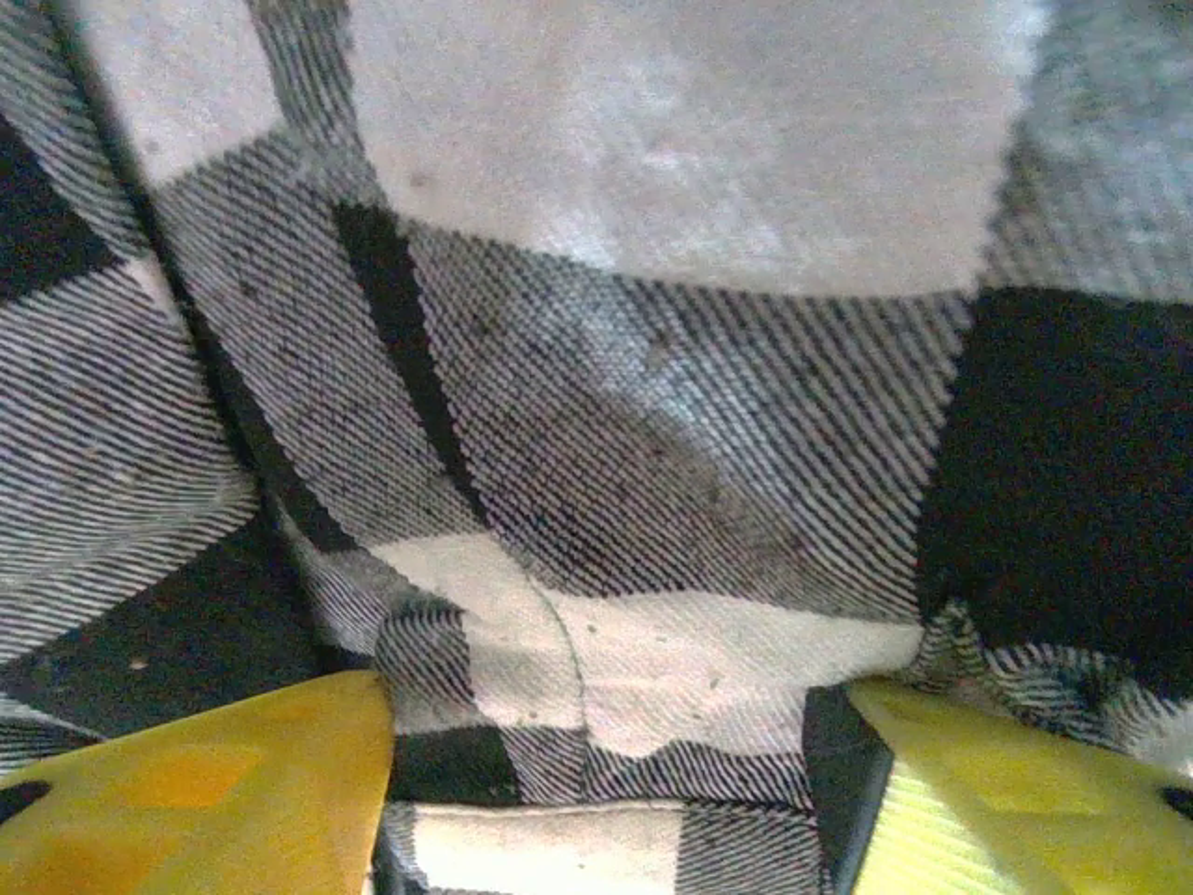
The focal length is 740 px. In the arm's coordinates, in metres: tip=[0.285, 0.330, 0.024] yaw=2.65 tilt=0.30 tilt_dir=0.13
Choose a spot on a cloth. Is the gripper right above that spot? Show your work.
Cloth: at (636, 373)
Spot straight below the gripper: (603, 709)
Gap right in the picture ≈ 0.003 m
Gap up in the picture ≈ 0.049 m
Picture right, in the arm's axes = (cos(yaw), sin(yaw)) = (cos(2.65), sin(2.65)) = (-0.882, 0.472)
Picture up, in the arm's axes = (-sin(yaw), cos(yaw)) = (-0.472, -0.882)
Move = gap right × picture right + gap up × picture up = 0.003 × (-0.882, 0.472) + 0.049 × (-0.472, -0.882) = (-0.026, -0.042) m
Goal = tip + move = (0.285, 0.330) + (-0.026, -0.042) = (0.259, 0.288) m
Length of the move = √((-0.026)² + (-0.042)²) = 0.049 m
Lined up (within 0.02 m)? 0.049 ≥ 0.02, so no
